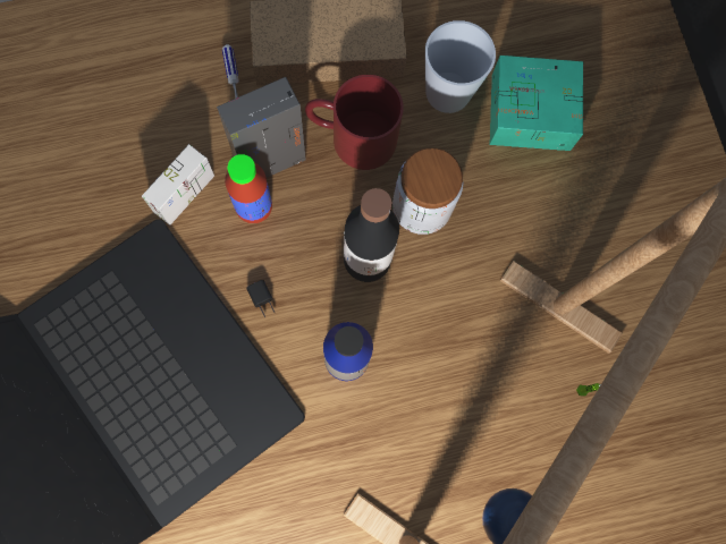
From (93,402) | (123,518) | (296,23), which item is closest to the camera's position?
(123,518)

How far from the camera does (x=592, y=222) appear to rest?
104.2 cm

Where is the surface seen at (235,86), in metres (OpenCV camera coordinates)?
(-0.166, -0.241, 1.058)

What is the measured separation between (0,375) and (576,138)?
73.6cm

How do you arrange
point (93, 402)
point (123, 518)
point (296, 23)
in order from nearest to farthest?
point (123, 518) → point (93, 402) → point (296, 23)

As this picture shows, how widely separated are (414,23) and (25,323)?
63.1 cm

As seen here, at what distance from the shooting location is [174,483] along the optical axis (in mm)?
942

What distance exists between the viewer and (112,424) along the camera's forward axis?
0.954 m

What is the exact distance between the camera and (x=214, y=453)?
950 mm

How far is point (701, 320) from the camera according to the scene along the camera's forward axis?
3.342 feet

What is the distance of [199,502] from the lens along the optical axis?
95.0cm

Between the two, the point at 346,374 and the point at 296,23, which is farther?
the point at 296,23

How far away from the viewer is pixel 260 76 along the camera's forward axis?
1.045 metres

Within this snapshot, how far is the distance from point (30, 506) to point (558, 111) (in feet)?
2.460

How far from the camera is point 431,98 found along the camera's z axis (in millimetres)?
1046

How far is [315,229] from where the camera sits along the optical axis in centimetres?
102.8

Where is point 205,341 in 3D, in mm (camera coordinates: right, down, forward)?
(-189, 84, 980)

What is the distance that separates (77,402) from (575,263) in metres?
0.631

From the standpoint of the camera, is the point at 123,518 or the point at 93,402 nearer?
the point at 123,518

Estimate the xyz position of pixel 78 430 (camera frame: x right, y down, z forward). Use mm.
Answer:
(-326, 181, 933)

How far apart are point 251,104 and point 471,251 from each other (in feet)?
1.100

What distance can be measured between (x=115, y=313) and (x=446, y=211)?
16.37 inches
